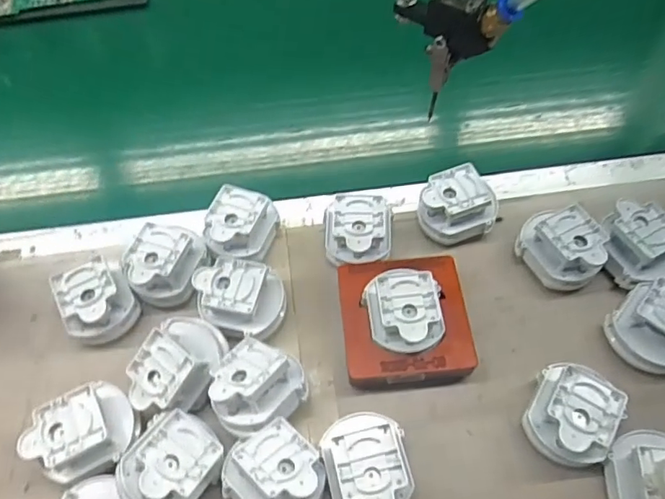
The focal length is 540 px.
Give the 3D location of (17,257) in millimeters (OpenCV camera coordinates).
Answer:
(-293, 8, 498)

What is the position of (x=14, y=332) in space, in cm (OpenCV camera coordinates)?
(-27.4, 7.2, 46.0)

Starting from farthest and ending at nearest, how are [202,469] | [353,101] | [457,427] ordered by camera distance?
[353,101]
[457,427]
[202,469]

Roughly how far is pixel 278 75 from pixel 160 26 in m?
0.263

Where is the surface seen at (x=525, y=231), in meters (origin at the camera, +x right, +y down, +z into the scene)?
(0.167, -0.015, 0.463)

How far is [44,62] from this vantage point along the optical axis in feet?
2.699

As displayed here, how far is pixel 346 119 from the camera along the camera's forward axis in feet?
3.547

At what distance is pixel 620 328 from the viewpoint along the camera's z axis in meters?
0.419

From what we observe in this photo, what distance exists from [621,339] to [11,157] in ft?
3.519

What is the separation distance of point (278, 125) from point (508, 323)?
801mm

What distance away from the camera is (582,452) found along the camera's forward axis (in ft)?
1.174

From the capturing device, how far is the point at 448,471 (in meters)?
0.396

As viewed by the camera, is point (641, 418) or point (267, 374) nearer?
point (267, 374)

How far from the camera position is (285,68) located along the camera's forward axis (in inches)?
40.06

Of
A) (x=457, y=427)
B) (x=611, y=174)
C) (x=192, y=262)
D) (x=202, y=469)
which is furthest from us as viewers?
(x=611, y=174)

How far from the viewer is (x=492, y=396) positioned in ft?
1.391

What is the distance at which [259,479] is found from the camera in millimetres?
346

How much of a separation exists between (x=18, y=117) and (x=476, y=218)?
2.902ft

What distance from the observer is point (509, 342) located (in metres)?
0.446

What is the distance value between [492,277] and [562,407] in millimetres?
134

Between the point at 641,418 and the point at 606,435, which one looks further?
the point at 641,418

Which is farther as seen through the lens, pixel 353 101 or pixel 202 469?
pixel 353 101

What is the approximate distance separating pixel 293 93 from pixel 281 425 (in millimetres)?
809
